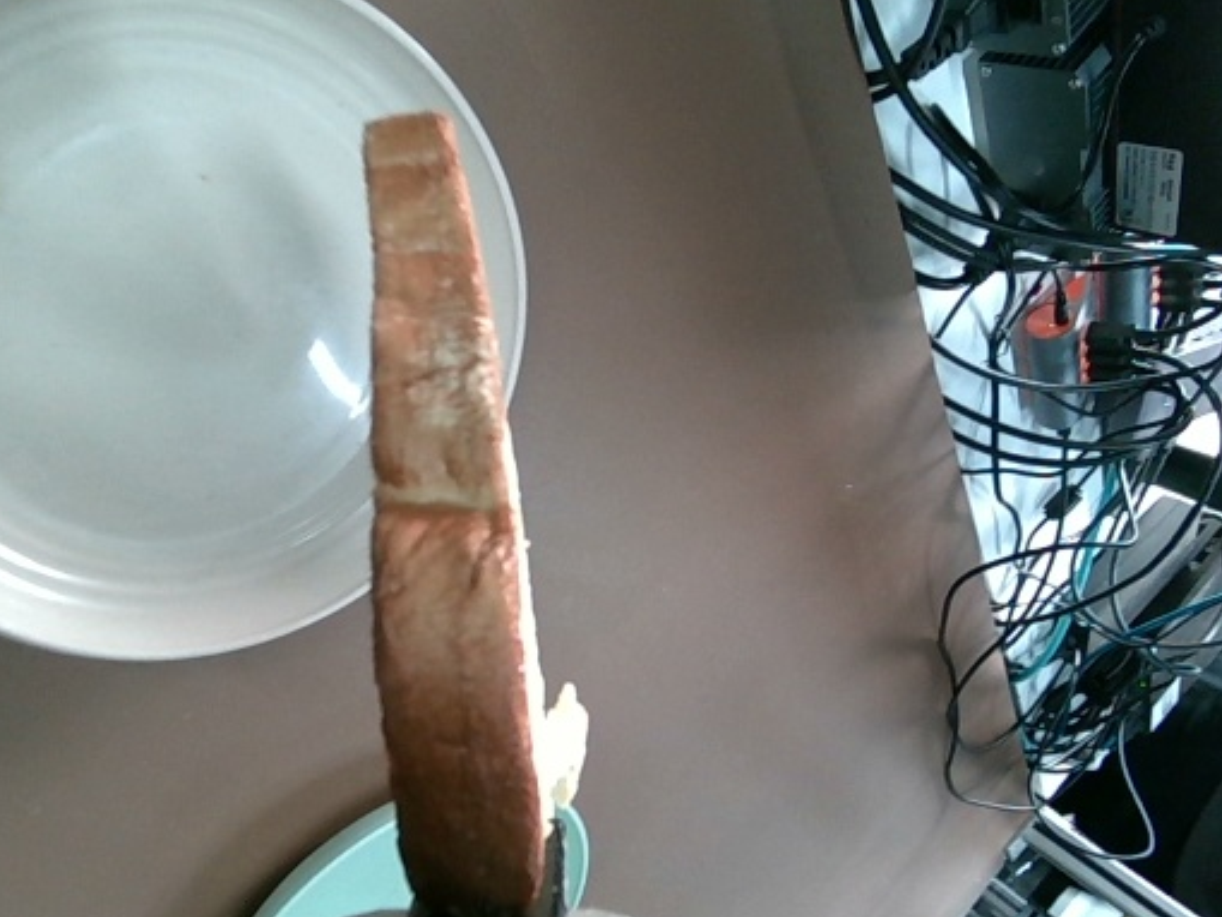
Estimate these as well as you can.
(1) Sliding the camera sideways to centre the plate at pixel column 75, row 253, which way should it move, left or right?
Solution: left
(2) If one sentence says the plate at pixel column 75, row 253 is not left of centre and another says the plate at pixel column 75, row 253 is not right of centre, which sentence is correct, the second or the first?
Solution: the second
